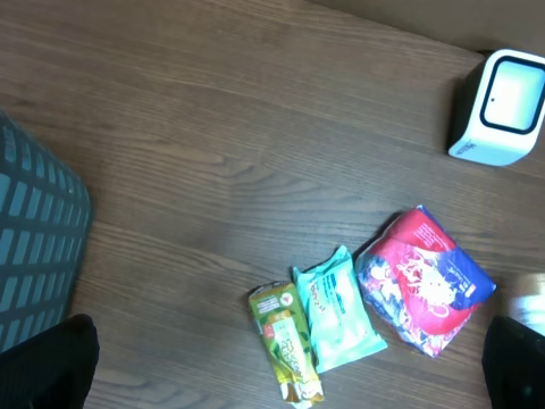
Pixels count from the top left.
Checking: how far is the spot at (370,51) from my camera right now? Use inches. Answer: The depth of the spot at (370,51) is 20.3 inches.
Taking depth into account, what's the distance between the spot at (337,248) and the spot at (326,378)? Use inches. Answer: The actual distance between the spot at (337,248) and the spot at (326,378) is close to 6.3 inches.
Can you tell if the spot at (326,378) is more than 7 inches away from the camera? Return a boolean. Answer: true
